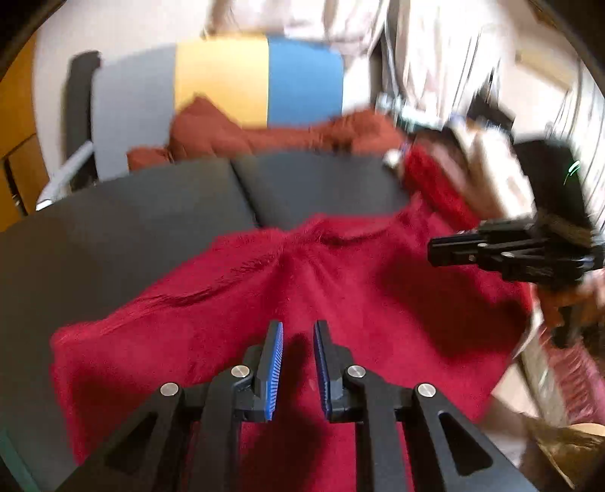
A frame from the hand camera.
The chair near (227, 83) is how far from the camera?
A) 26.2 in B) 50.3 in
A) 26.2 in
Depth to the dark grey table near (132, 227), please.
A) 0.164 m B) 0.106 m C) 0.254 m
C) 0.254 m
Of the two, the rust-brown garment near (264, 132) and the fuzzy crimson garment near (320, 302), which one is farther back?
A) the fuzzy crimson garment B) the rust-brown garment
B) the rust-brown garment
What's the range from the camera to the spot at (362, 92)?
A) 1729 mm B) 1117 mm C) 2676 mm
B) 1117 mm
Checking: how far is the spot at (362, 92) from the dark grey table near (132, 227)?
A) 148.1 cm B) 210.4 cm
A) 148.1 cm
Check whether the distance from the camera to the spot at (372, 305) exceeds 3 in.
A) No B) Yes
B) Yes
